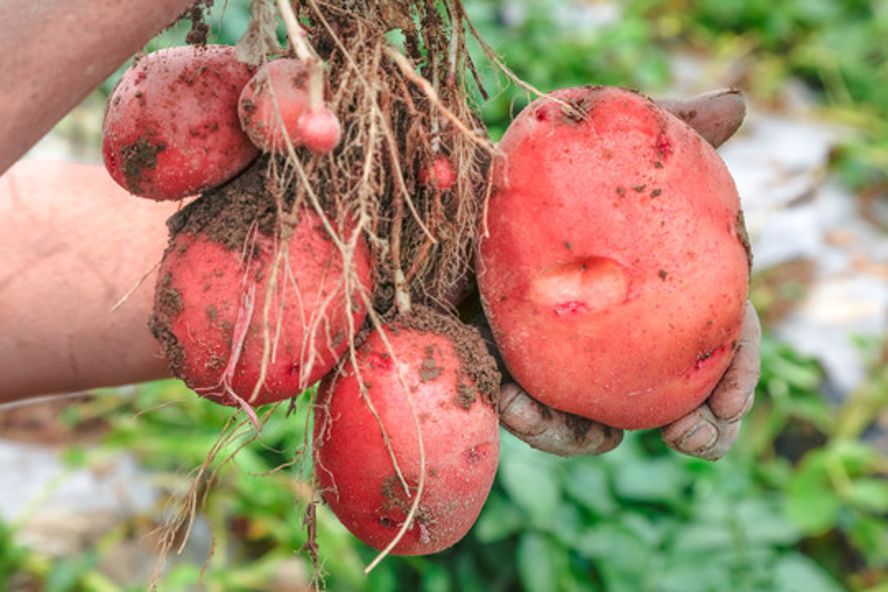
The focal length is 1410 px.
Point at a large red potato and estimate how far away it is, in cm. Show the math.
Pixel: (612, 259)
Edges: (586, 87), (638, 426)
Size in the image = √((638 − 586)² + (426 − 87)²) = 343 px
Real size ≈ 12.5 cm
Depth = focal length × real size / size in the image = 1410 × 12.5 / 343 = 51.4 cm
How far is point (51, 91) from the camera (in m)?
0.422
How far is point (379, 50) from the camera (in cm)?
49.0
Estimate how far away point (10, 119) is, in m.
0.418
